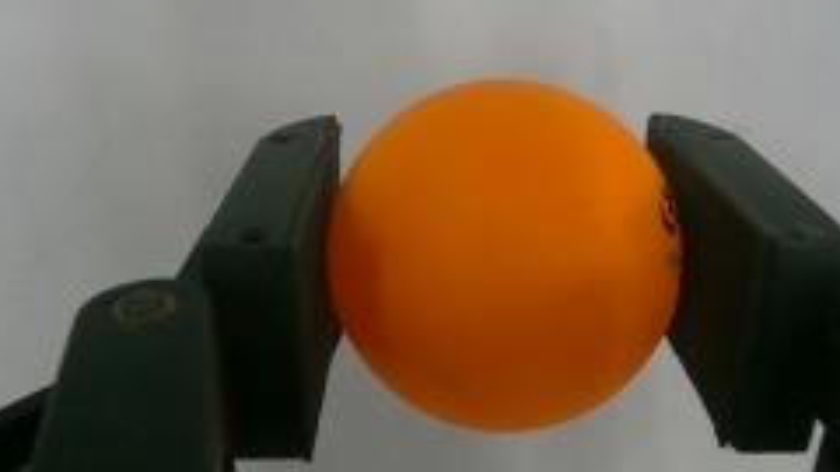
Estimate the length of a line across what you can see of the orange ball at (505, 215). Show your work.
Actual span ≈ 4.3 cm
Opposite edges: (505, 82), (505, 428)
Span in pixels = 428 − 82 = 346 px
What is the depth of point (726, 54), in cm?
13.9
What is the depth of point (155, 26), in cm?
14.3
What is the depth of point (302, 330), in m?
0.079
